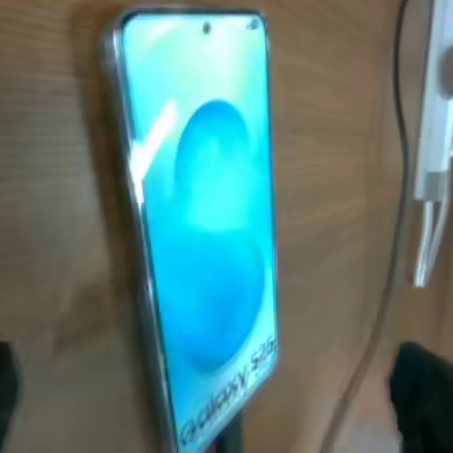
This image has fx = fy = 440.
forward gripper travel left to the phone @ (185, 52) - 5.7 cm
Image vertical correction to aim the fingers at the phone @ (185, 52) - up
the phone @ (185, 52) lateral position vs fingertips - 0.4 cm left
